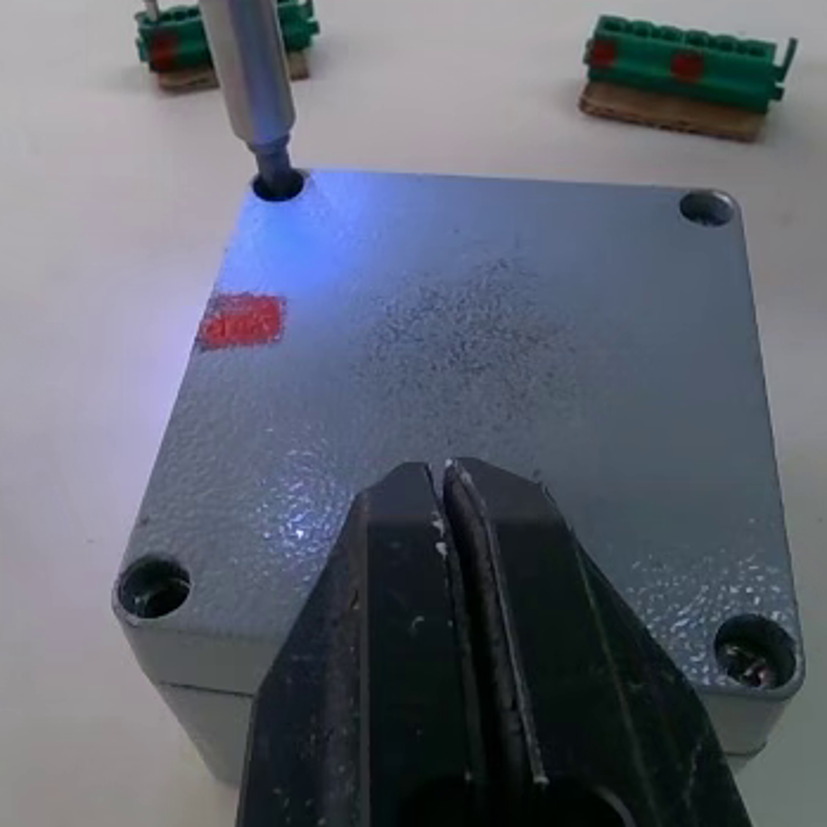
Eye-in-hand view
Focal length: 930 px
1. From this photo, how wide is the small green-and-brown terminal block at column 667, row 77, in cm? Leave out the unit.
2.3
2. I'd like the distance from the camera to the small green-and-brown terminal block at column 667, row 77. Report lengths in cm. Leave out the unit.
22.0
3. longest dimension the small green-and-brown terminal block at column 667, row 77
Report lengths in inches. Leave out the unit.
1.8
